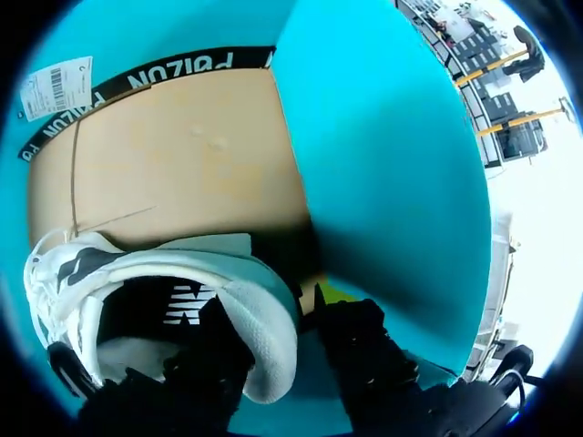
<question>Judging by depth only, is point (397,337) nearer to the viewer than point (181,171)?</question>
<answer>Yes</answer>
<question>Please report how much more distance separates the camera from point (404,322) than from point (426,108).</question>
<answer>3.4 cm</answer>
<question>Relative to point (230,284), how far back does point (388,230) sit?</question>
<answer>2.5 cm</answer>
